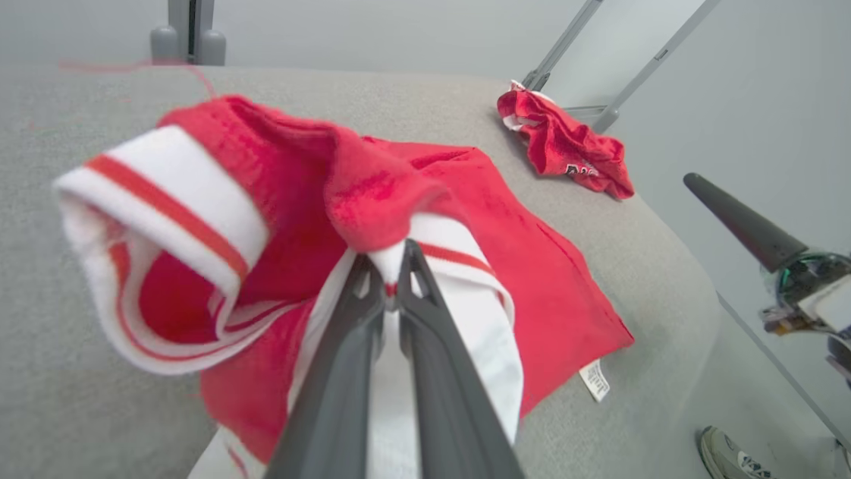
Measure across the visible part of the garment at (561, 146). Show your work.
Real size ~ 21.0 cm
Edge pixels: (497, 107), (633, 190)
Apparent size = sqrt((633 - 497)**2 + (190 - 107)**2) = 159 px
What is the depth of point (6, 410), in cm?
14.0
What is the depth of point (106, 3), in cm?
49.8
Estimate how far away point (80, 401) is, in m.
0.151
